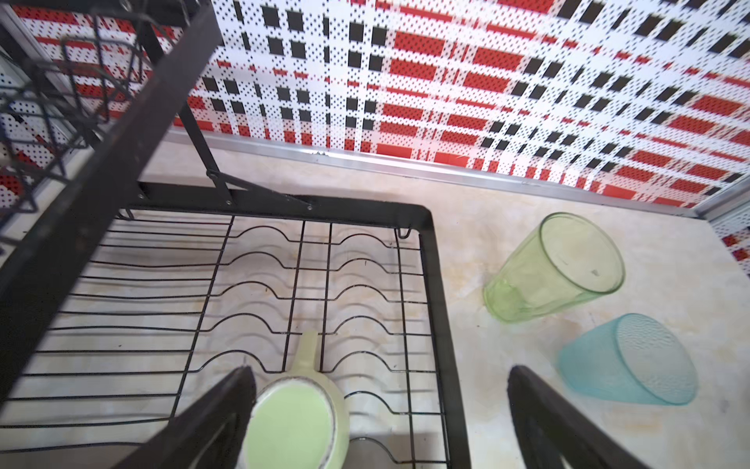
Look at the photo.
<question>how far left or right do the fingers have to go to be in line with the teal tumbler
Options: left 23.5 centimeters | right 23.5 centimeters</question>
<answer>right 23.5 centimeters</answer>
<question>How deep is the teal tumbler relative to the fingertips, in the gripper's pointing direction?
Options: 47.4 centimeters | 5.0 centimeters | 10.6 centimeters | 22.4 centimeters</question>
<answer>10.6 centimeters</answer>
